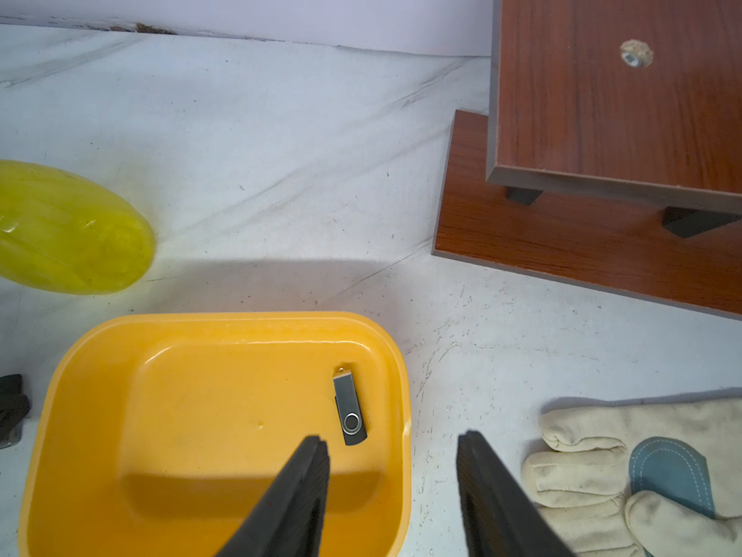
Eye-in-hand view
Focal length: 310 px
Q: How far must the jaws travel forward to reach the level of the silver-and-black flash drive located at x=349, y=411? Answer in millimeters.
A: Approximately 124 mm.
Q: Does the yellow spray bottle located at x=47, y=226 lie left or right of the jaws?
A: Left.
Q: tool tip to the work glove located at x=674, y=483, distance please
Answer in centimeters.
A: Approximately 31.4 cm.
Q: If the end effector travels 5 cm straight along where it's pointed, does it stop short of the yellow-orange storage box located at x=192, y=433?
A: Yes.
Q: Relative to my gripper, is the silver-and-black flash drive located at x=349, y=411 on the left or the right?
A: Left.
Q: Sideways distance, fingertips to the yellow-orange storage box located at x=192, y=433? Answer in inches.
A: Left by 6.7 in.
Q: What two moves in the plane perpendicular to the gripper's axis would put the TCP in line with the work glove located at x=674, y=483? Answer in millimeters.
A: Right by 238 mm, then down by 178 mm.
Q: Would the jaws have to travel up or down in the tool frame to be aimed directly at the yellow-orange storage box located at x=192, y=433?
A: Down.
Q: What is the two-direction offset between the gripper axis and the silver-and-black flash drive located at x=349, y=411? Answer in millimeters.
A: Left by 37 mm, then down by 126 mm.
